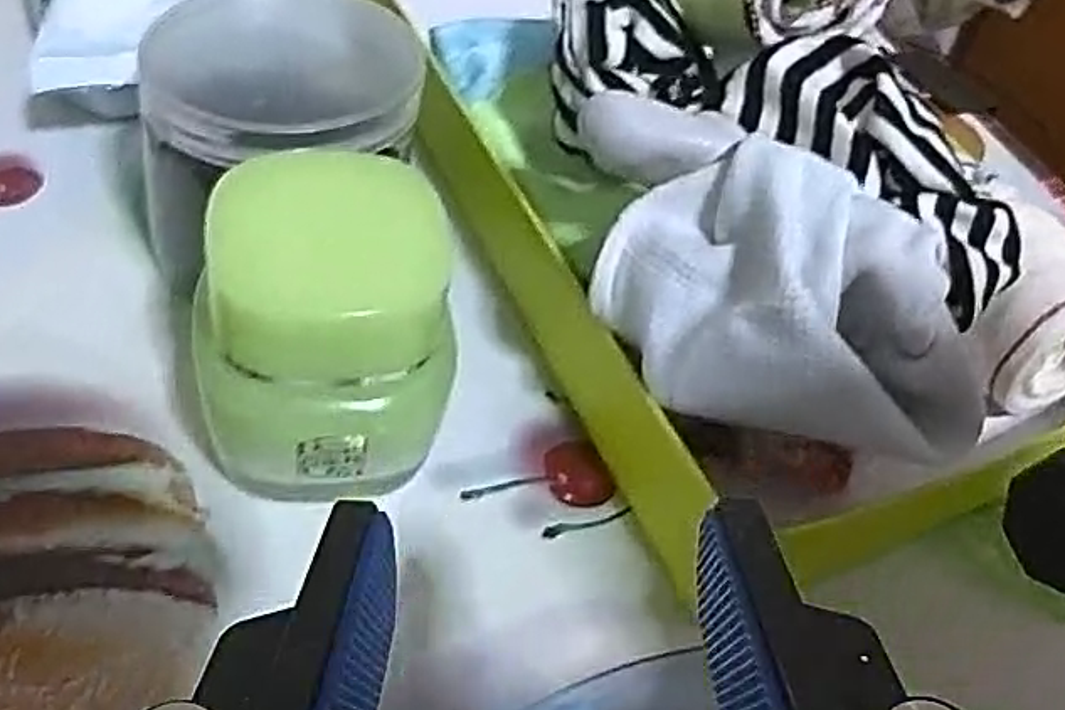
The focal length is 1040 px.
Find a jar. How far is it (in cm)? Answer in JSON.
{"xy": [322, 298], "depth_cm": 18.2}
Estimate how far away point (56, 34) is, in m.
0.265
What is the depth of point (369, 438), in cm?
20.0
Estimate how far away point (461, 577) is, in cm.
21.1
